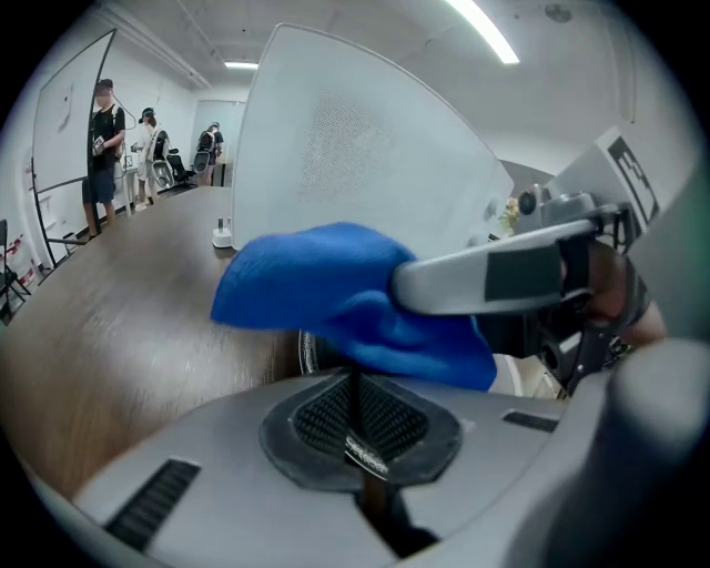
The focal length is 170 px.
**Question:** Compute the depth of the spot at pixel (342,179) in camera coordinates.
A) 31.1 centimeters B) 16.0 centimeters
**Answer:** B

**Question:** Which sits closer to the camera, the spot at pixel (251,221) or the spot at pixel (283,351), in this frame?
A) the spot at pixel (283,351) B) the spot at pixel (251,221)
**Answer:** A

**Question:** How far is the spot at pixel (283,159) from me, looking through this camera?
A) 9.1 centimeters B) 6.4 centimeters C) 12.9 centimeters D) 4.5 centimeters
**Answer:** C

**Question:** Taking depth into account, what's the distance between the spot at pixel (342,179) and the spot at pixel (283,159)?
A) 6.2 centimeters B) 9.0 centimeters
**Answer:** A

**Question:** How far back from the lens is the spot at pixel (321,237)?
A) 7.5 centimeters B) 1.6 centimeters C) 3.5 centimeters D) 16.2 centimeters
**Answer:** A

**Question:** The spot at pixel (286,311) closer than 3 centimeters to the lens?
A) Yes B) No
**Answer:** B

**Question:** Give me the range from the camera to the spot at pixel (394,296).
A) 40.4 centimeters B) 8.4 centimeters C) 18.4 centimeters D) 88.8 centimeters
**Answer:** B

